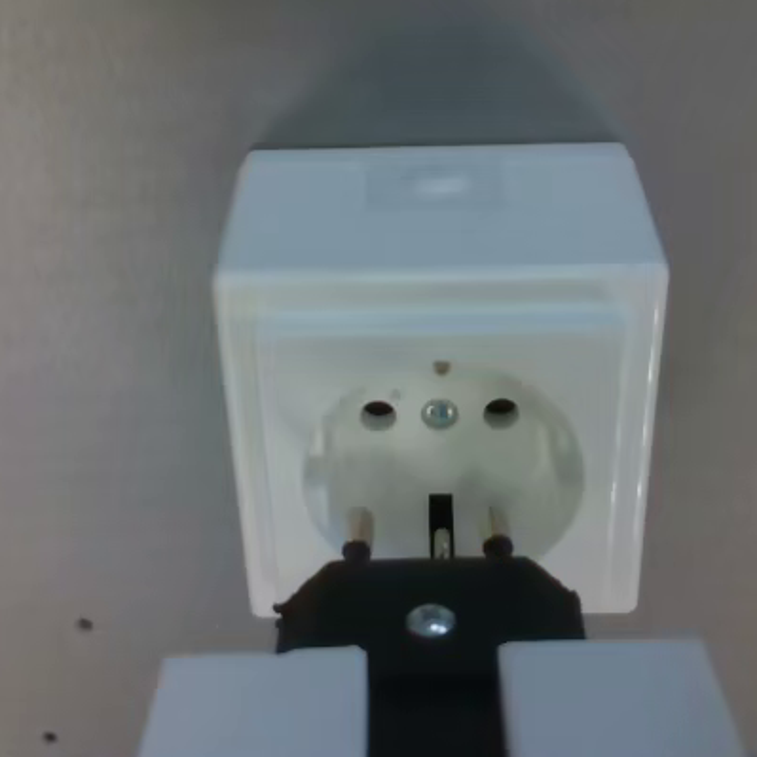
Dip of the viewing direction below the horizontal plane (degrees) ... 59
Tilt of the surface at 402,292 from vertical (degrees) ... 67
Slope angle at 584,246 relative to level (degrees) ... 88
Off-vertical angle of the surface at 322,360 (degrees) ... 88
